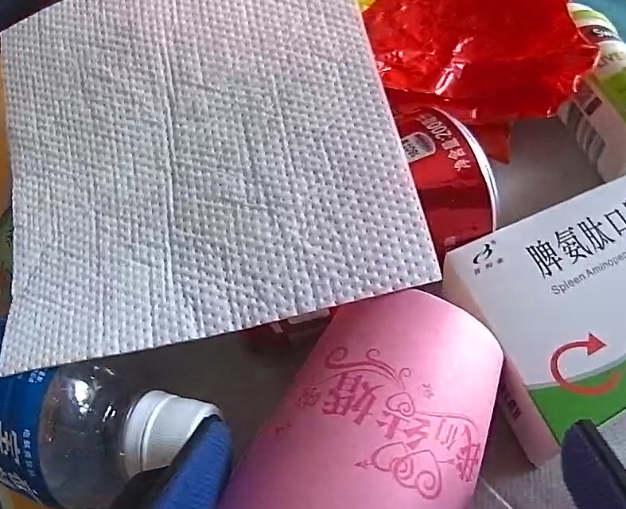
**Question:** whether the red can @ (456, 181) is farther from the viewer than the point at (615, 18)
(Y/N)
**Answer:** N.

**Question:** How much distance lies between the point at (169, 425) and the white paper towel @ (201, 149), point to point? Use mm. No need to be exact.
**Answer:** Approximately 83 millimeters.

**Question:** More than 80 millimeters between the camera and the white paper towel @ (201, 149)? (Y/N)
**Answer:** Y.

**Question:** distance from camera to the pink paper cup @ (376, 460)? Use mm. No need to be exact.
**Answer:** 99 millimeters or so.

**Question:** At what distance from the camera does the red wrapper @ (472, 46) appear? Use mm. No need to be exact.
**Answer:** Around 185 millimeters.

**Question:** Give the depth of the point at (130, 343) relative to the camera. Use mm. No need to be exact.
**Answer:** I'd estimate 130 millimeters.

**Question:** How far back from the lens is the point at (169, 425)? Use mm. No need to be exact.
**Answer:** About 129 millimeters from the camera.

